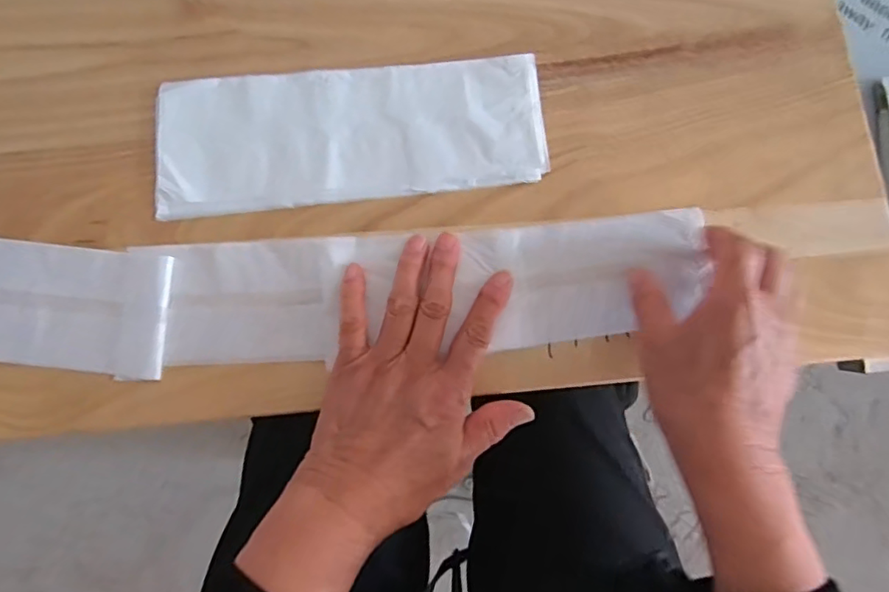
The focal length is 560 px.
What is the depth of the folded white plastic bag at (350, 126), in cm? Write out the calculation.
Edges: (154, 153), (542, 113)
Actual span ≈ 26.1 cm
Span in the image = √((542 − 154)² + (153 − 113)²) = 390 px
Depth = focal length × actual span ÷ span in the image = 560 × 26.1 ÷ 390 = 37.5 cm
